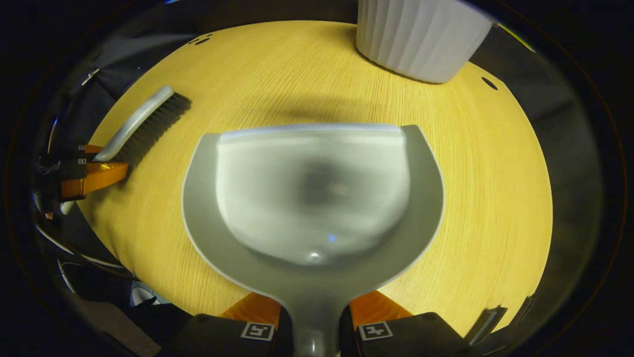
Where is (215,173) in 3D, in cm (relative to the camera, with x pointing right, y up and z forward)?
(-9.9, 0.7, 16.9)

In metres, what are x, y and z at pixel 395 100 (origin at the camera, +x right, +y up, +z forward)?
(0.104, 0.120, 0.221)

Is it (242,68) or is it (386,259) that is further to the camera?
(242,68)

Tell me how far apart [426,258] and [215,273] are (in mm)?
206

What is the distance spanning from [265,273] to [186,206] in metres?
0.085

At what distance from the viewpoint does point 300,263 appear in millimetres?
137

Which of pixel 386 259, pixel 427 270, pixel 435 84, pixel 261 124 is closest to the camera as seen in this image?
pixel 386 259

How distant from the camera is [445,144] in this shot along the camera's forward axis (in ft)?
0.642

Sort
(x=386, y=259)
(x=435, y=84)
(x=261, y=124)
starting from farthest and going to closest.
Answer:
(x=435, y=84)
(x=261, y=124)
(x=386, y=259)

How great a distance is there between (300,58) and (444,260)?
37.6 centimetres

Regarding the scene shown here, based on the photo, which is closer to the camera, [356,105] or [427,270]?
[427,270]

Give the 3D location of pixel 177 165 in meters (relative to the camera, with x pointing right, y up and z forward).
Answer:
(-0.168, 0.022, 0.185)

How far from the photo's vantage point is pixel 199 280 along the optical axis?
137 millimetres

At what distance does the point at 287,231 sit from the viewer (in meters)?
0.151

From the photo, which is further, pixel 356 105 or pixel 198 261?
pixel 356 105

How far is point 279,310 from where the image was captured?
8.1 centimetres

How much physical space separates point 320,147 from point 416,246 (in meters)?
0.123

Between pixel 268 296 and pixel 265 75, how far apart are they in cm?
30.0

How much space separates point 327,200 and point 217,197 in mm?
102

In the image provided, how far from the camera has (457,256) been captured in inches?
5.66

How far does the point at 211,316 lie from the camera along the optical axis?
0.192 ft

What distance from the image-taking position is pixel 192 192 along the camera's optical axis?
0.442 ft

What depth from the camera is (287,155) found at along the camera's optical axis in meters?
0.173
